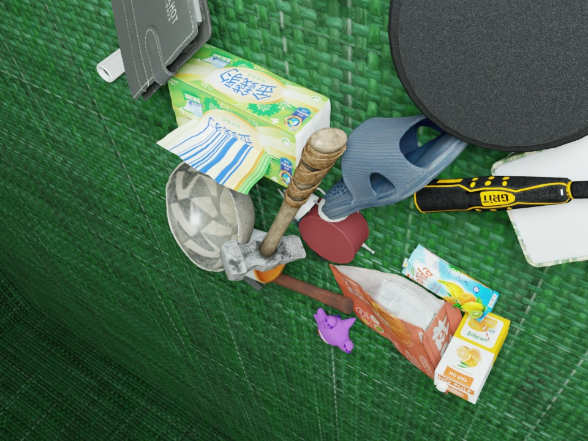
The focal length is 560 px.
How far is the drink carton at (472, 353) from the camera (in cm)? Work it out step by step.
Edges: (490, 312), (453, 394)
Real size across the line of sight ≈ 12.1 cm
Apparent size = √((490 − 453)² + (394 − 312)²) = 90 px
Depth = focal length × real size / apparent size = 560 × 12.1 / 90 = 75.3 cm
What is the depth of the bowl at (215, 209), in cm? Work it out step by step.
Edges: (165, 188), (252, 232)
Real size across the line of sight ≈ 15.5 cm
Apparent size = √((252 − 165)² + (232 − 188)²) = 97 px
Depth = focal length × real size / apparent size = 560 × 15.5 / 97 = 89.5 cm
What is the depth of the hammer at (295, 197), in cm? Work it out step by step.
Edges: (347, 134), (230, 281)
Real size across the line of sight ≈ 22.3 cm
Apparent size = √((347 − 230)² + (281 − 134)²) = 188 px
Depth = focal length × real size / apparent size = 560 × 22.3 / 188 = 66.4 cm
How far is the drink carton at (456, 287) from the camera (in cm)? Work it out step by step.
Edges: (405, 258), (491, 311)
Real size across the line of sight ≈ 13.4 cm
Apparent size = √((491 − 405)² + (311 − 258)²) = 101 px
Depth = focal length × real size / apparent size = 560 × 13.4 / 101 = 74.3 cm
